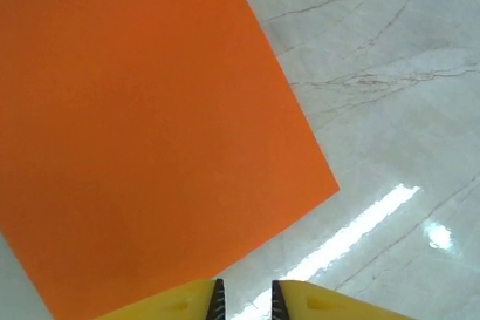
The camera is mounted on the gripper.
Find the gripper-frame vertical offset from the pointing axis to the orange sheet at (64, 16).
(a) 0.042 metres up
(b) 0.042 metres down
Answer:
a
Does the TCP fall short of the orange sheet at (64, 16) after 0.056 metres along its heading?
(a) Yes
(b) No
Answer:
a
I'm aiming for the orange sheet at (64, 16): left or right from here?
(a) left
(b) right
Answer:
a
